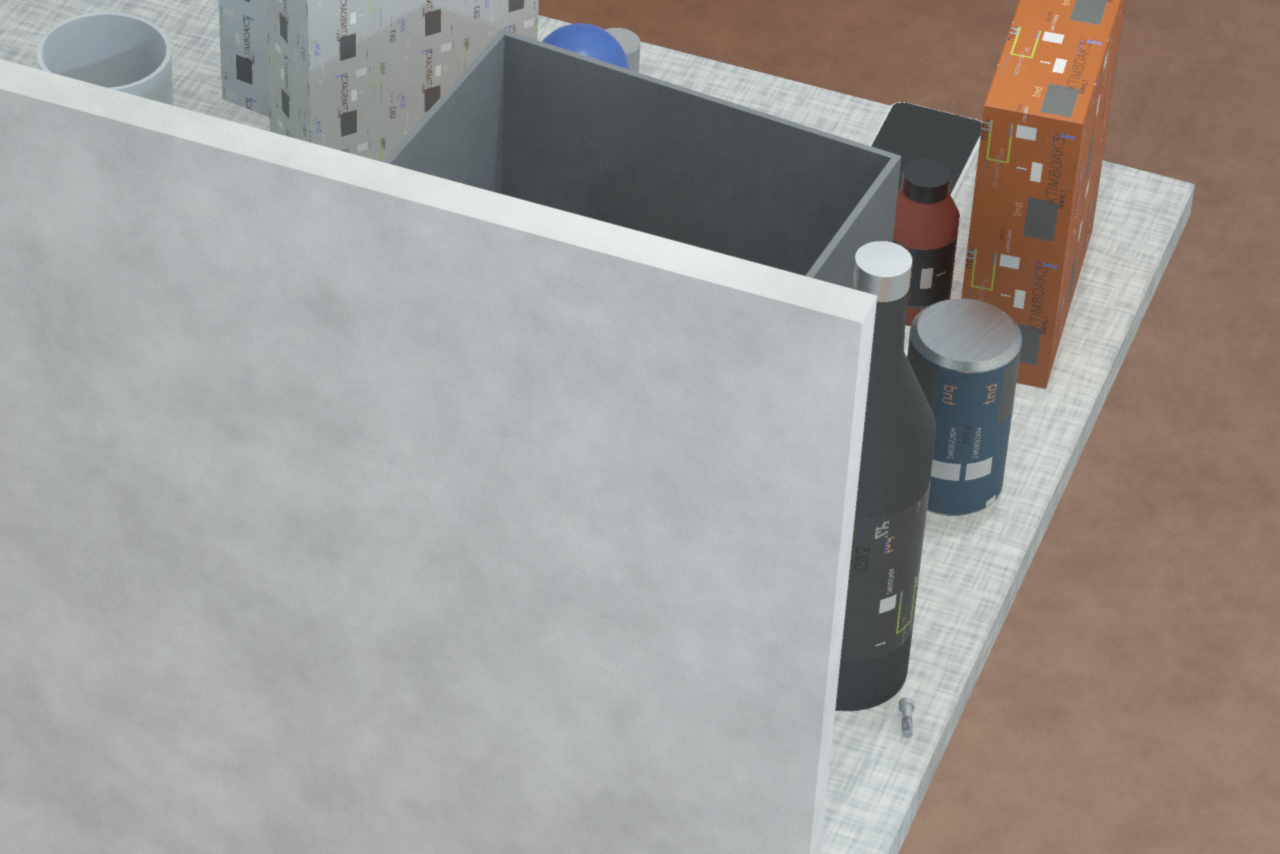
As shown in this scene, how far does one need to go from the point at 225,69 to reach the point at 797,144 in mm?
506

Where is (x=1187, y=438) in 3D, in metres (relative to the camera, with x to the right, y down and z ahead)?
(0.493, 0.010, 3.588)

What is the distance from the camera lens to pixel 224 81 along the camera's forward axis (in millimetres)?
2674

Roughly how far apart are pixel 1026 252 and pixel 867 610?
12.32 inches

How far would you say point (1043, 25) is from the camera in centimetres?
242.8

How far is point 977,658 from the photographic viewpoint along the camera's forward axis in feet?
7.594

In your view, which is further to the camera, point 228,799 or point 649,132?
point 649,132

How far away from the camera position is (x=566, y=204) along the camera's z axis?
244.0cm

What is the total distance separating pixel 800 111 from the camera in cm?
270.1

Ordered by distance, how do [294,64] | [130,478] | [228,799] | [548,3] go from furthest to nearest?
[548,3] > [294,64] > [228,799] > [130,478]

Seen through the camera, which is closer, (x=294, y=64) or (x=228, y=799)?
(x=228, y=799)

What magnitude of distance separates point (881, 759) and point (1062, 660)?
1143 millimetres

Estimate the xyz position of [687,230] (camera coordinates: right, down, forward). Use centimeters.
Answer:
(2.9, -11.9, 240.8)

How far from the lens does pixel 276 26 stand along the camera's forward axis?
2.500 metres

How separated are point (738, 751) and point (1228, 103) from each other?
2.205 m

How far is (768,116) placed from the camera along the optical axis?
2329 mm

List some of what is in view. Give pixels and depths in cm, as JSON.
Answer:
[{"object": "bottle", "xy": [927, 232], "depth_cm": 248.5}, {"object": "box", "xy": [1042, 168], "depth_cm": 238.4}]

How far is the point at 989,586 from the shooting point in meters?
2.356
